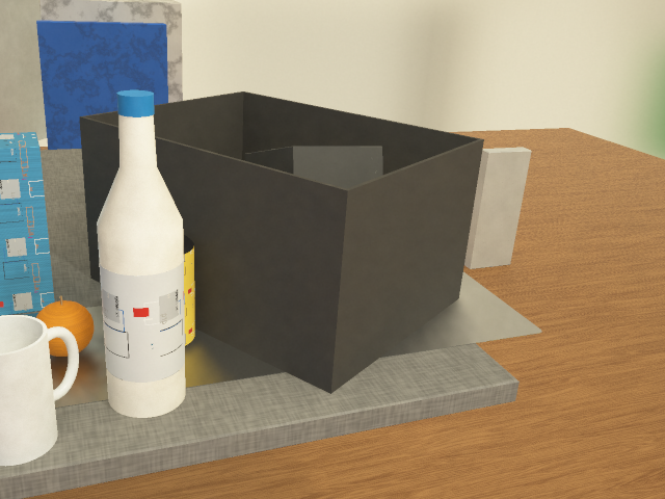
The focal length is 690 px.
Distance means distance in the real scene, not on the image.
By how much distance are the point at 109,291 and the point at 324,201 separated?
21.3 centimetres

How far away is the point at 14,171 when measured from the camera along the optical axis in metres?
0.751

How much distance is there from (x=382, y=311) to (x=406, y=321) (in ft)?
0.236

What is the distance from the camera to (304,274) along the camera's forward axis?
68.6 cm

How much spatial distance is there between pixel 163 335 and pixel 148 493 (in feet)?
4.437

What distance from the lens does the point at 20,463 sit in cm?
57.8

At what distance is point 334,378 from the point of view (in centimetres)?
70.7

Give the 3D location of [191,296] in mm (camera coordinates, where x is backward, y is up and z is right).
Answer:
(-755, -53, -156)

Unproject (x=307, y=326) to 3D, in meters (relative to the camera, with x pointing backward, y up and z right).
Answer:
(-0.704, -0.080, -0.026)

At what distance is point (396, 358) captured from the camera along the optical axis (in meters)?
0.788

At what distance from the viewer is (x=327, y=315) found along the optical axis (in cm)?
68.3

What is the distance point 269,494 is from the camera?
184.0 cm

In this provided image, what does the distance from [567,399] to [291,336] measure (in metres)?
1.903

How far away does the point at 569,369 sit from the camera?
8.395 ft

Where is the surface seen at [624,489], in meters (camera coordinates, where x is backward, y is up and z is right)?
(-1.981, -0.676, 0.825)

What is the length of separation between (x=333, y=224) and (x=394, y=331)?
0.667 feet

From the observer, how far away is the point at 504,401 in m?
0.769

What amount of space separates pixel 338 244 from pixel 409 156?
31.0 centimetres
